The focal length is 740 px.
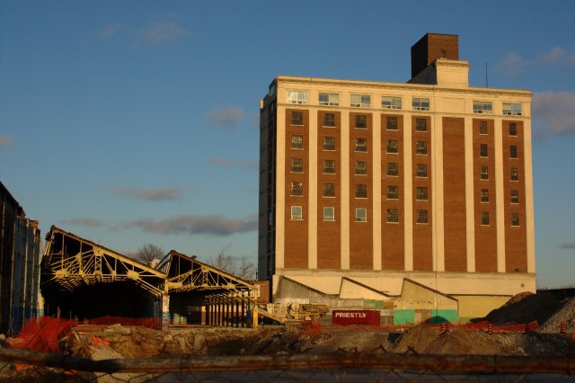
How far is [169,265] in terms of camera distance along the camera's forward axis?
6781cm

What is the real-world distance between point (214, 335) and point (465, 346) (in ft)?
96.0

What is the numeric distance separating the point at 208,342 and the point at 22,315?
15544 millimetres

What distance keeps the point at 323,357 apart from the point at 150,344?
163ft

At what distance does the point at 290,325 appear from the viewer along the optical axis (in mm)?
72062

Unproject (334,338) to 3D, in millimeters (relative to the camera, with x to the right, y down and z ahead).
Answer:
(3527, 10986, 55656)

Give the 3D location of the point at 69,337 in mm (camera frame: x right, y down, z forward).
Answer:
(-8188, 5487, 27969)

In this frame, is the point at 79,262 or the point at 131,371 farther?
the point at 79,262

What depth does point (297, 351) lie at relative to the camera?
164ft

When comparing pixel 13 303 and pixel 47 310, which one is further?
pixel 47 310

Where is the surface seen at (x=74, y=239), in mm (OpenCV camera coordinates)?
(-18090, 4075, 63094)

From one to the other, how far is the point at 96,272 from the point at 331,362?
6008 cm

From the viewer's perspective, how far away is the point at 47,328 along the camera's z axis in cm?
2841

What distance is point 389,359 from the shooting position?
18.2 feet

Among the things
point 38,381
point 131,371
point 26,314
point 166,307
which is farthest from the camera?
point 166,307

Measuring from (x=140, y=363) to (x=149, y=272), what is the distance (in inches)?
2448

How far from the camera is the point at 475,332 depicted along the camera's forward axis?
4631 cm

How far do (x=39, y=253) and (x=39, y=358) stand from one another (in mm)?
58345

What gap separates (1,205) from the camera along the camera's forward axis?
45.6 meters

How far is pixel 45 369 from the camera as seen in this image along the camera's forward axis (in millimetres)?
16109

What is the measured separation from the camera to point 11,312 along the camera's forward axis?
4841 cm

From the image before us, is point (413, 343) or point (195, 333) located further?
point (195, 333)

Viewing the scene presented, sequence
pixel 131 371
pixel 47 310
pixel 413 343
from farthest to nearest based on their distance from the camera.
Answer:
pixel 47 310 > pixel 413 343 > pixel 131 371
